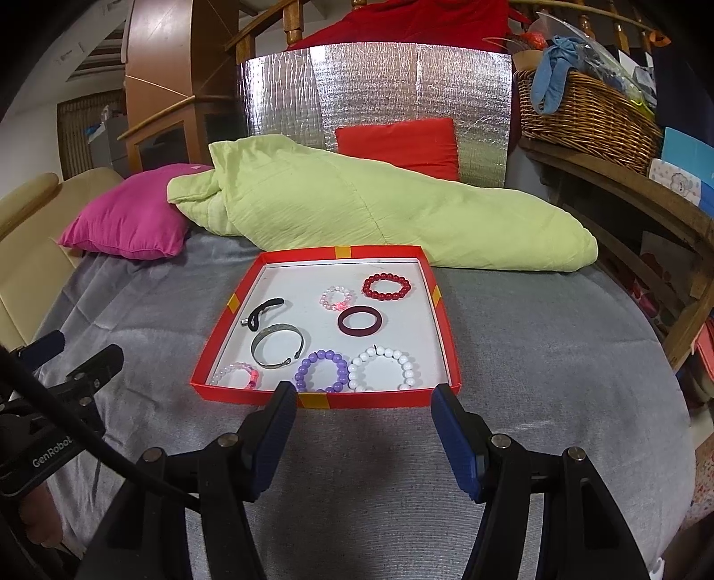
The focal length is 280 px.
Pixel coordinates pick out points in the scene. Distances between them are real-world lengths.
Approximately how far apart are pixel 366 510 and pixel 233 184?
51.7cm

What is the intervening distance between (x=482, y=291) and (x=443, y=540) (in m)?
0.330

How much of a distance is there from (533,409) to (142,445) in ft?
1.329

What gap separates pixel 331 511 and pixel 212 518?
16.5 centimetres

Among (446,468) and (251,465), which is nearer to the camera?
(251,465)

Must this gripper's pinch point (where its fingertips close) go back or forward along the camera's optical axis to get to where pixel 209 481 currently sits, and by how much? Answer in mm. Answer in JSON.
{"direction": "back", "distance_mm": 76}

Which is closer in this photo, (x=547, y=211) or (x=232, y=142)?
(x=547, y=211)

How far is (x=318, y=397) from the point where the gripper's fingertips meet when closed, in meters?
0.113

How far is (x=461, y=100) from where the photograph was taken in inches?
26.74

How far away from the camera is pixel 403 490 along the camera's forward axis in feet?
0.593

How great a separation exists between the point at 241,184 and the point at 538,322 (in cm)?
53.0

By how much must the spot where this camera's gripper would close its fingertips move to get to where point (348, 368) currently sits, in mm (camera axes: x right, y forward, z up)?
(-14, 139, -17)

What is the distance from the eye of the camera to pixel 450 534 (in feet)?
0.483

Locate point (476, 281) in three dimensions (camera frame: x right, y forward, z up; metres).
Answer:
(0.178, 0.399, 0.051)

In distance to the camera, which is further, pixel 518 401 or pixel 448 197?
pixel 448 197

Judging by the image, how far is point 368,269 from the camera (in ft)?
1.364

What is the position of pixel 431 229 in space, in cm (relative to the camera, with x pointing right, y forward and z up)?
(11.2, 41.6, 13.5)

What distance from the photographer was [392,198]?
0.414m

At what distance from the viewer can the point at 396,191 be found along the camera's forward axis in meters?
0.415

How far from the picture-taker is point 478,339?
30.3cm

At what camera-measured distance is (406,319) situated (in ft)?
1.071

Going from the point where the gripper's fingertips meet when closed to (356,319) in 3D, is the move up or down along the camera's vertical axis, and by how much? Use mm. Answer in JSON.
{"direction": "up", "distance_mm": 30}

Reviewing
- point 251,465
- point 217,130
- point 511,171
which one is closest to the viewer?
point 251,465

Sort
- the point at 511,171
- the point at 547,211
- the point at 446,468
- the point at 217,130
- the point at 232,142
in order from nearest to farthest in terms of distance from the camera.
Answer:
the point at 446,468 → the point at 547,211 → the point at 232,142 → the point at 217,130 → the point at 511,171

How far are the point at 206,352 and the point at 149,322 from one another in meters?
0.192

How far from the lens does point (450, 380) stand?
249 millimetres

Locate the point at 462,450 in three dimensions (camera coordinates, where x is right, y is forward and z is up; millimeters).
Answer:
(32, 74, -43)
